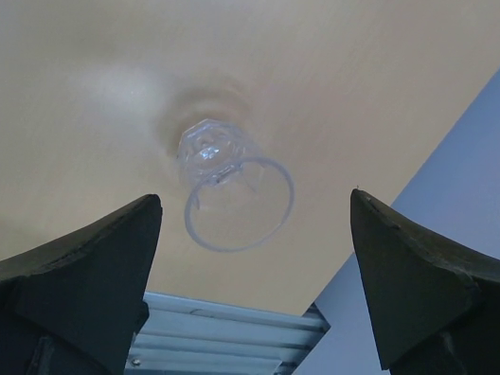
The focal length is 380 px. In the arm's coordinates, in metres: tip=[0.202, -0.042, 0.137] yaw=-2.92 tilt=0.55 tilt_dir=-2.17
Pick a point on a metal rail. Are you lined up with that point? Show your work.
Metal rail: at (228, 337)
Where the gripper would land: (186, 100)
Offset right in the picture: about 0.014 m
Offset up in the picture: about -0.271 m
Picture right, in the arm's axes = (cos(yaw), sin(yaw)) = (cos(-2.92), sin(-2.92)) = (-0.976, -0.220)
Picture up, in the arm's axes = (-sin(yaw), cos(yaw)) = (0.220, -0.976)
Move = offset right * picture right + offset up * picture up = 0.014 * (-0.976, -0.220) + (-0.271) * (0.220, -0.976) = (-0.073, 0.261) m
Goal = tip + move = (0.202, -0.042) + (-0.073, 0.261) = (0.129, 0.219) m
Distance to move = sqrt((-0.073)^2 + 0.261^2) = 0.271 m
Lined up (within 0.02 m)? 0.271 >= 0.02, so no
